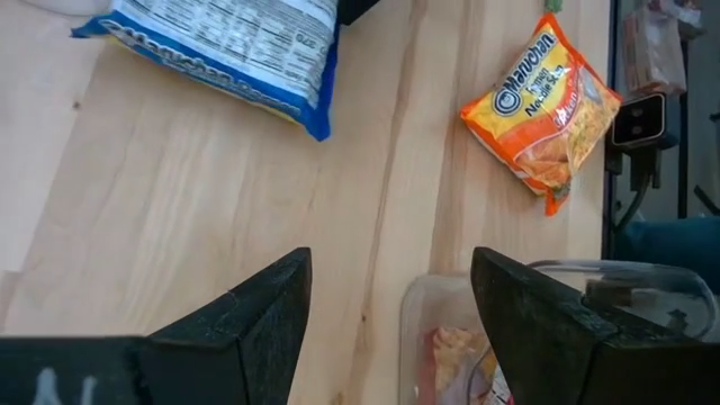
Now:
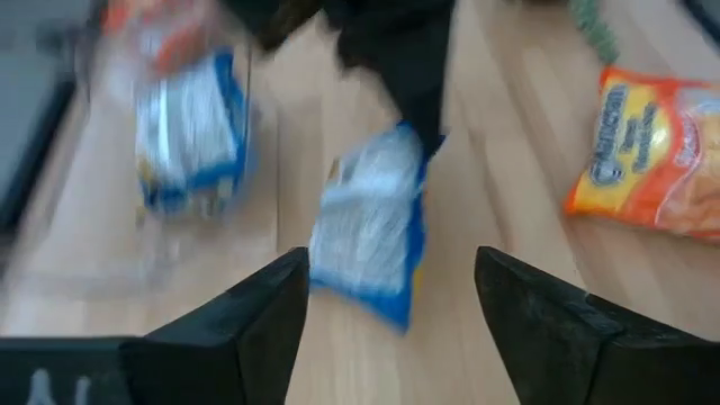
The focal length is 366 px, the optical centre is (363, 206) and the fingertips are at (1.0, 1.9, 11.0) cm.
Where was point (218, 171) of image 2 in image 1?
out of view
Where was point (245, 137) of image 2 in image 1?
out of view
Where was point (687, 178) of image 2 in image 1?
[553, 137]
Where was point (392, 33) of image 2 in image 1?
out of view
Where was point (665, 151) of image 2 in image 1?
[552, 108]
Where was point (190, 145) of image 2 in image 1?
out of view
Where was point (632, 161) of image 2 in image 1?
[530, 102]
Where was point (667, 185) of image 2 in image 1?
[539, 135]
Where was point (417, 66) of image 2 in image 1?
out of view
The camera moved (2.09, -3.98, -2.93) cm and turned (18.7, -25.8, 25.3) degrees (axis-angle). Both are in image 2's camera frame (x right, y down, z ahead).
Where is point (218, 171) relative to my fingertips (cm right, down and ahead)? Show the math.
Same point in image 1: out of view, so can't triangulate
Estimated depth: about 31.1 cm
Right of the camera = (x - centre x) * depth / focal length = (218 - 363) * 31.1 / 366 = -12.3 cm
Down from the camera = (y - centre y) * depth / focal length = (171 - 206) * 31.1 / 366 = -3.0 cm
From the fingertips = (right, down, depth) - fingertips = (-12.3, -3.0, 31.1) - (1.0, 1.9, 11.0) = (-13.3, -4.9, 20.1) cm
Between the fingers? no
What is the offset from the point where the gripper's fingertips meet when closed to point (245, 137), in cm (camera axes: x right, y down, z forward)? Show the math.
Same point in image 1: out of view, so can't triangulate
Estimated depth: about 31.5 cm
Right of the camera = (x - centre x) * depth / focal length = (245 - 363) * 31.5 / 366 = -10.2 cm
Down from the camera = (y - centre y) * depth / focal length = (137 - 206) * 31.5 / 366 = -5.9 cm
From the fingertips = (right, down, depth) - fingertips = (-10.2, -5.9, 31.5) - (1.0, 1.9, 11.0) = (-11.2, -7.8, 20.5) cm
Between the fingers? no
